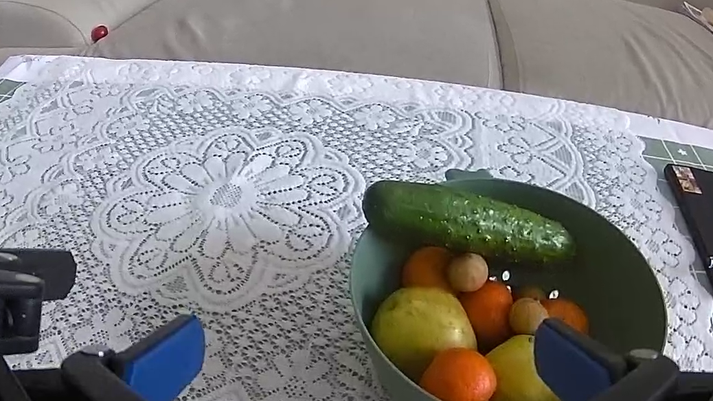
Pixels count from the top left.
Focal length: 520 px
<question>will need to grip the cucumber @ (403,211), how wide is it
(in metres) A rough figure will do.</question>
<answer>0.04 metres</answer>
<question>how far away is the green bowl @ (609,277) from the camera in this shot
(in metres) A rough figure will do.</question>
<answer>0.33 metres</answer>
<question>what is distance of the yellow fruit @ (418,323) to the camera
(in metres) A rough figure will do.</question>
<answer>0.29 metres</answer>
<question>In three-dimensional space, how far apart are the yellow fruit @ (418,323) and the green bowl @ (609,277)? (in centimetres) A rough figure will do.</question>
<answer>15 centimetres</answer>
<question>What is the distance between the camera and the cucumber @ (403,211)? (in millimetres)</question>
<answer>308 millimetres</answer>
